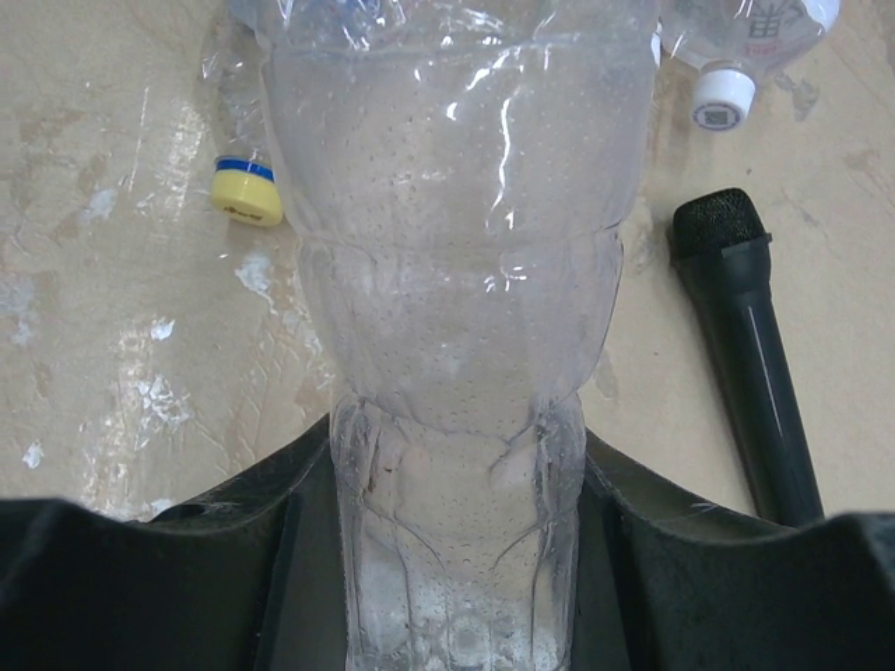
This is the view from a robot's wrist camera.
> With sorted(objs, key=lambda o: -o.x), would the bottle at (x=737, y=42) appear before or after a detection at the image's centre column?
before
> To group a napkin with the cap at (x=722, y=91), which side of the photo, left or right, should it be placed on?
right
